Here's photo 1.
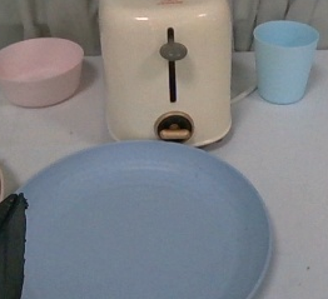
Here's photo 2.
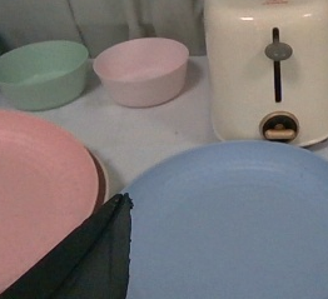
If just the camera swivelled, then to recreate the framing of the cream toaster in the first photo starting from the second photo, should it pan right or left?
right
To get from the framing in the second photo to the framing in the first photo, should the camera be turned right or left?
right
